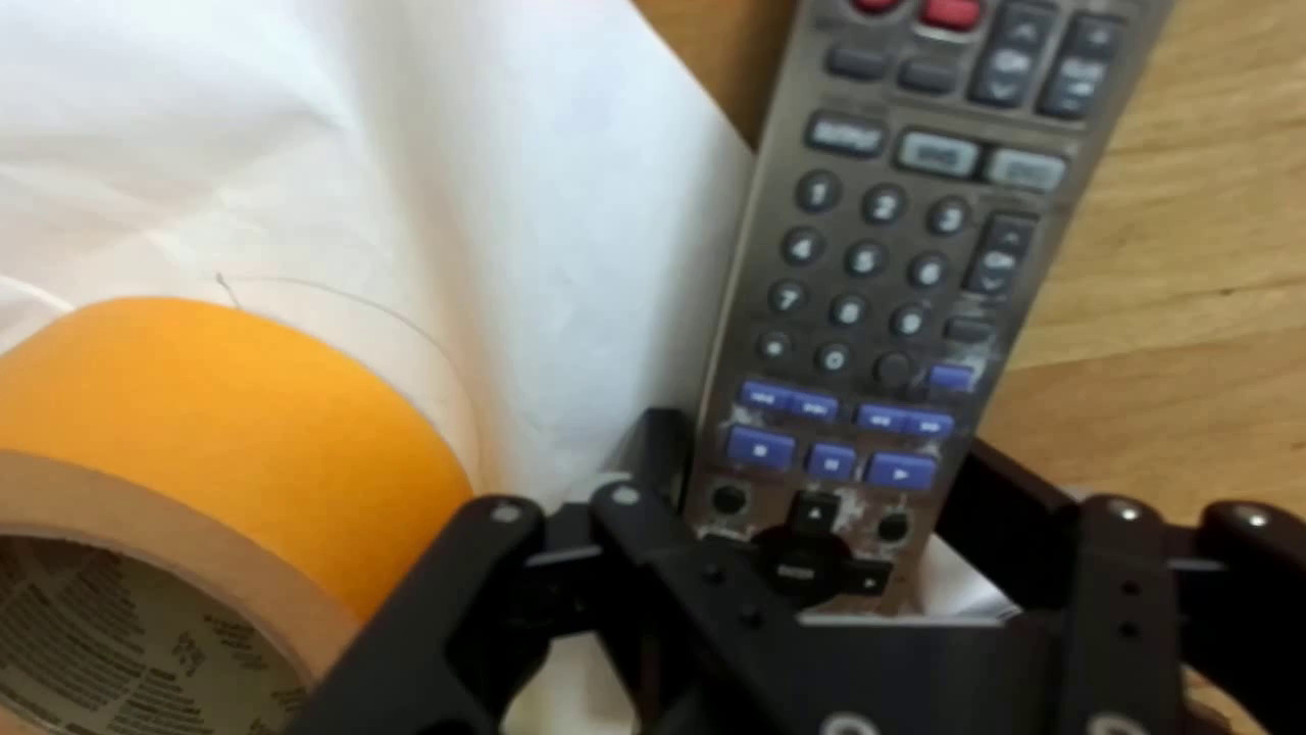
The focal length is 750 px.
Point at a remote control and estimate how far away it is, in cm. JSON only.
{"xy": [950, 100], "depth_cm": 10.8}
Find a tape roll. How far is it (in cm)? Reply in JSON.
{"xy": [233, 486], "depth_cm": 12.8}
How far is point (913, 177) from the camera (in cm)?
11.4
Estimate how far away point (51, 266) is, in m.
0.153
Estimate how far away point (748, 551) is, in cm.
14.8
